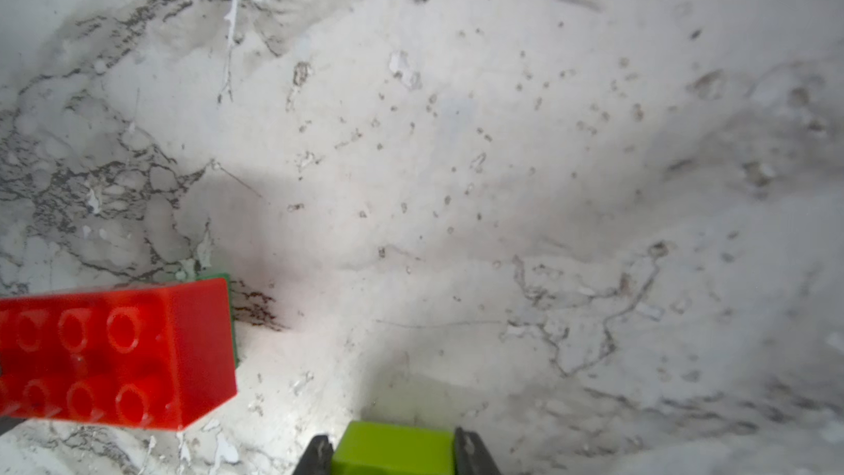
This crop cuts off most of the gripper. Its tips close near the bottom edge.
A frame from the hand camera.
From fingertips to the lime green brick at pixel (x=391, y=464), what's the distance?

My estimate: 0.7 inches.

